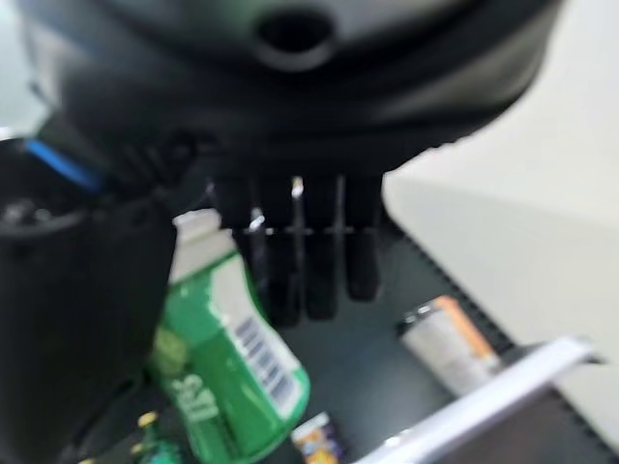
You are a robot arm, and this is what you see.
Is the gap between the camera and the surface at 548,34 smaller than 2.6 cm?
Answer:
no
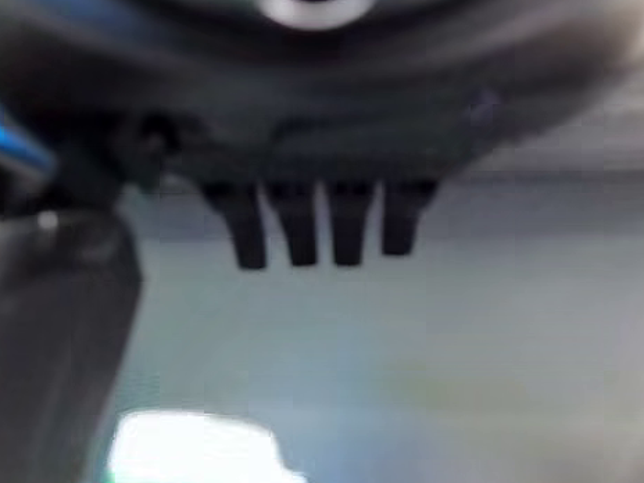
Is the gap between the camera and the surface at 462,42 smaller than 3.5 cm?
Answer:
no
